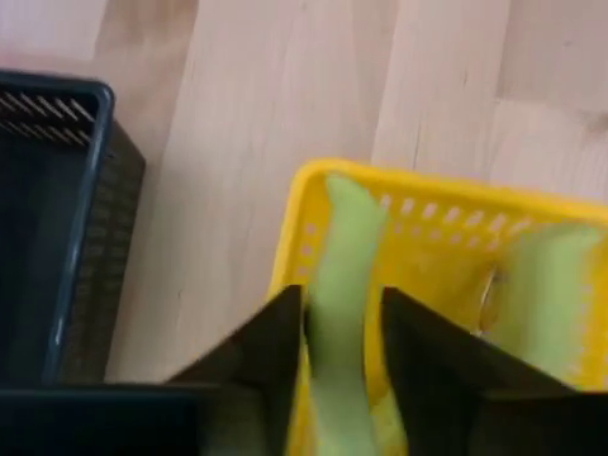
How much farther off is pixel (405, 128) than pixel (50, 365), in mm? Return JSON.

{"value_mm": 50}

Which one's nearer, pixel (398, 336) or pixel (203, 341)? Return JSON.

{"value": "pixel (398, 336)"}

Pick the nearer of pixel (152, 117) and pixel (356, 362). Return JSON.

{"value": "pixel (356, 362)"}

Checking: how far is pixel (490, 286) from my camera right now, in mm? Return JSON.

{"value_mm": 160}

